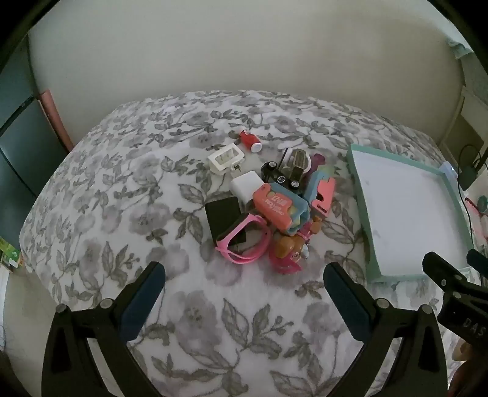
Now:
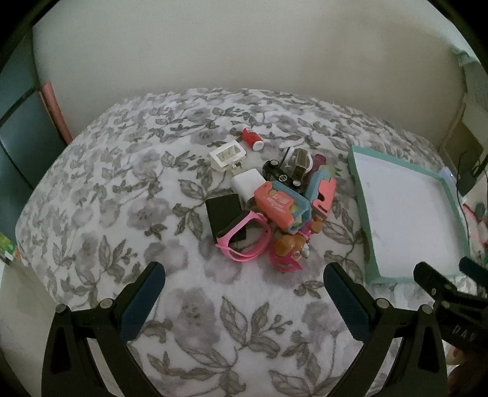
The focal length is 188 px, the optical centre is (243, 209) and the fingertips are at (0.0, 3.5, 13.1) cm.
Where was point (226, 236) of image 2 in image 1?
[225, 239]
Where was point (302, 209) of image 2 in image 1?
[300, 211]
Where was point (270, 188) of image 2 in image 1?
[268, 190]
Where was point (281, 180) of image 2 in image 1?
[279, 181]
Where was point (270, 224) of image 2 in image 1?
[269, 227]
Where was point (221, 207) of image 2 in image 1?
[220, 210]
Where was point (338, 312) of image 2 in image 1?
[338, 313]
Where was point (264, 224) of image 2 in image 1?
[263, 227]
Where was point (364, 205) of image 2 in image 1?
[364, 204]
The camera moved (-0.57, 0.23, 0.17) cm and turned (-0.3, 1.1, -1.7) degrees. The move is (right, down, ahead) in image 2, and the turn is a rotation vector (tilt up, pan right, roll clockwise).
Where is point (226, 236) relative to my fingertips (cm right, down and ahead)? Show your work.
Match in image 1: (225, 239)
Lens distortion: small
With the camera's turn undone = (225, 239) rotated by (0.3, -1.1, 1.7) degrees = (220, 237)
Shift in x = 220 − 226 = -6 px, too small to triangulate
Estimated depth ≈ 18.6 cm
Right of the camera = (x − centre x) × depth ÷ focal length = (226 − 243) × 18.6 ÷ 188 = -1.7 cm
Down from the camera = (y − centre y) × depth ÷ focal length = (236 − 209) × 18.6 ÷ 188 = 2.7 cm
Offset = (right, down, depth) − fingertips = (-1.7, 2.7, 18.6) − (0.0, 3.5, 13.1) = (-1.7, -0.8, 5.5) cm
Between the fingers? no
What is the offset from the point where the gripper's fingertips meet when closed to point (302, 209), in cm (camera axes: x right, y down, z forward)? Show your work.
Match in image 1: (300, 211)
Lens distortion: small
With the camera's turn undone = (300, 211) rotated by (0.3, -1.1, 1.7) degrees = (296, 212)
Shift in x = 296 − 302 = -6 px, too small to triangulate
Estimated depth ≈ 18.1 cm
Right of the camera ≈ 5.9 cm
Down from the camera ≈ 0.0 cm
Offset = (right, down, depth) − fingertips = (5.9, 0.0, 18.1) − (0.0, 3.5, 13.1) = (5.9, -3.5, 5.0) cm
Between the fingers? no
